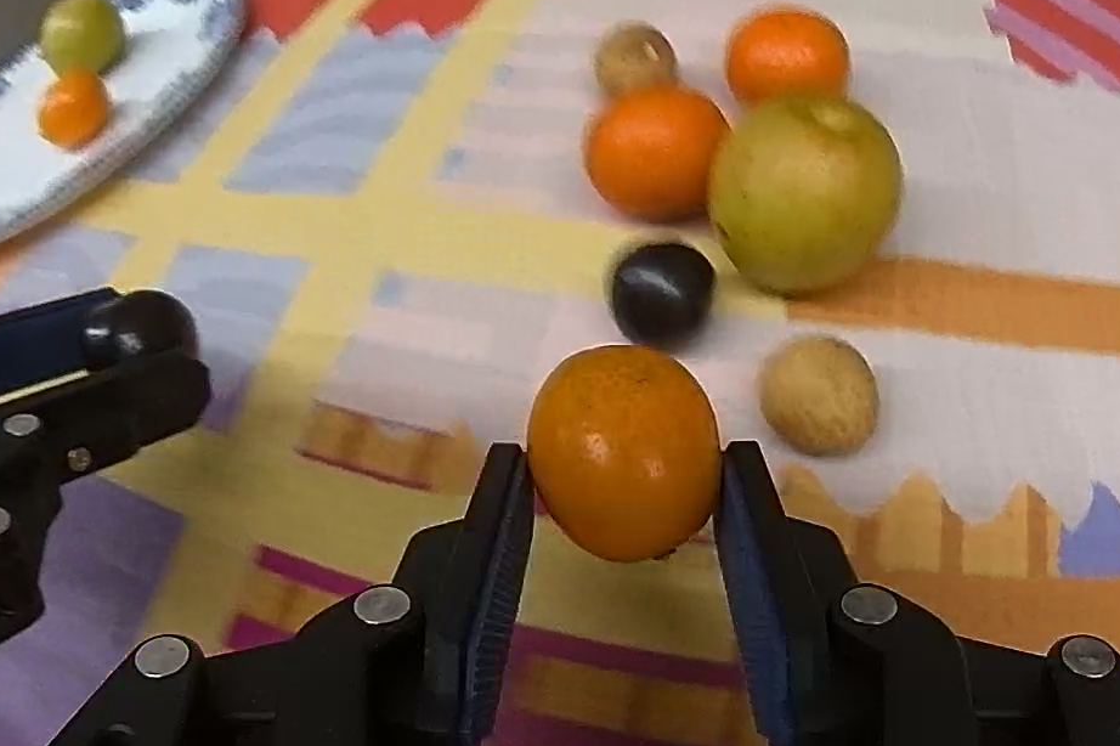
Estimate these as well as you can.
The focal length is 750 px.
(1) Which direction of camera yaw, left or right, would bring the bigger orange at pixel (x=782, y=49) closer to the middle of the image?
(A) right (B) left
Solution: (A)
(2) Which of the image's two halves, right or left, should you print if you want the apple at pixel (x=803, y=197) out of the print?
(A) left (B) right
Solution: (A)
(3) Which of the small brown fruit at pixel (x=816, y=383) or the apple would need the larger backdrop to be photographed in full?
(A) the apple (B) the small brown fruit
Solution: (A)
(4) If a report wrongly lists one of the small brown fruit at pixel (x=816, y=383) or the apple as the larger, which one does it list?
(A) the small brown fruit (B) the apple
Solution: (A)
